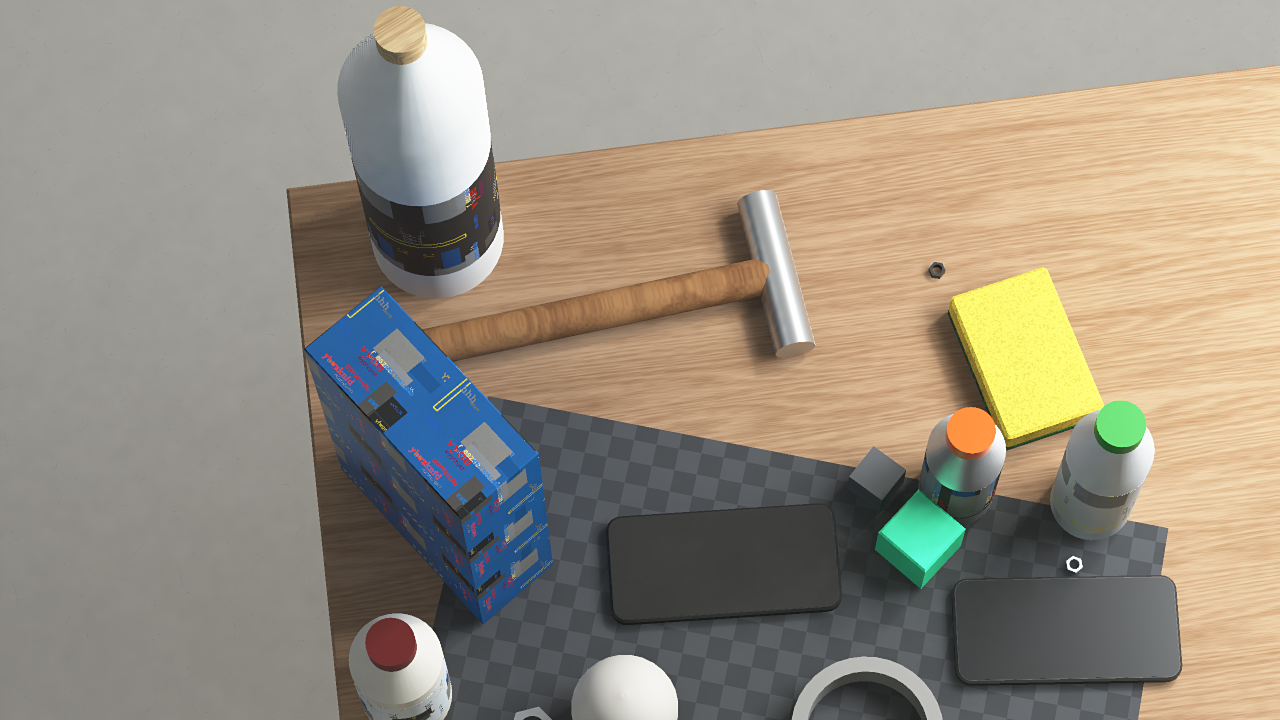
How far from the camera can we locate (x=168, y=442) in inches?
120.64

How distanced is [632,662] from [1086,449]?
308mm

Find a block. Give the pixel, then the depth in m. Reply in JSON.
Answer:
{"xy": [919, 539], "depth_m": 2.003}

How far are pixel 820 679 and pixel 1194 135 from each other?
0.47 metres

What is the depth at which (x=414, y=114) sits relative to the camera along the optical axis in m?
1.87

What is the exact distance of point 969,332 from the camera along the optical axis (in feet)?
6.78

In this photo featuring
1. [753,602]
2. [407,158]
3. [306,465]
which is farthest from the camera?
[306,465]

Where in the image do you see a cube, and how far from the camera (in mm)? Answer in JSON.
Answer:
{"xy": [876, 479], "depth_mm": 2031}

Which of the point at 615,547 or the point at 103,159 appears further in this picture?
the point at 103,159

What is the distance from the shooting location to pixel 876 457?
2.04 meters

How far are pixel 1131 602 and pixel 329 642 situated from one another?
1.15 meters

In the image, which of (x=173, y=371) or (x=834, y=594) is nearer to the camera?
(x=834, y=594)

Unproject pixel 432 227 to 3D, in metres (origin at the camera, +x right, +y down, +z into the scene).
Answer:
(-0.130, -0.083, 1.995)

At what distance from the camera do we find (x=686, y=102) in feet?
10.45

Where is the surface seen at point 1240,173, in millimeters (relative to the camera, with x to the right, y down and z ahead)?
(403, -125, 2132)

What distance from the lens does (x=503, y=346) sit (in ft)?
6.81

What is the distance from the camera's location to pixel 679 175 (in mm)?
2136

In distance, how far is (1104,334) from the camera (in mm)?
2093
